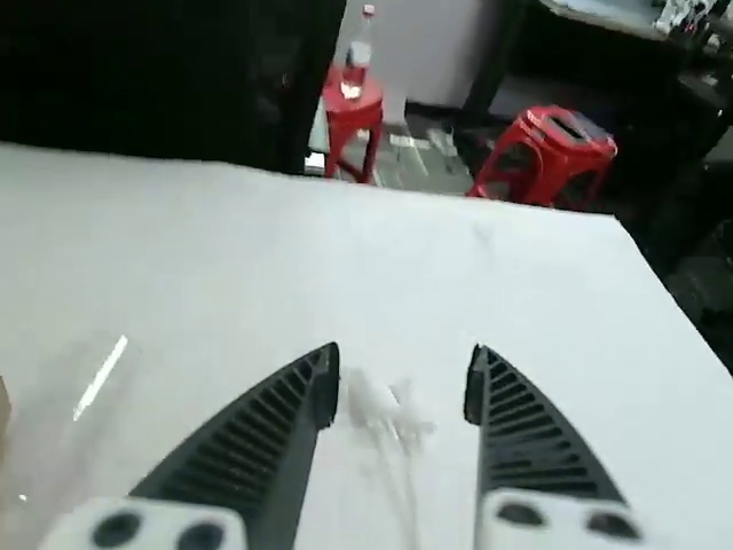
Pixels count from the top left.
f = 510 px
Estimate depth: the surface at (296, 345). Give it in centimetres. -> The depth is 36.7 cm.
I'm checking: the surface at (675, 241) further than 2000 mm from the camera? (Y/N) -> N
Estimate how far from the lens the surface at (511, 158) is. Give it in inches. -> 60.8 in.
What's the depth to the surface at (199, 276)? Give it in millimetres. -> About 392 mm from the camera.
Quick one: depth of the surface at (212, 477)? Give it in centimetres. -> Close to 8.5 cm.
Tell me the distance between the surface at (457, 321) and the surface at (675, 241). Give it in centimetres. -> They're about 124.1 cm apart.
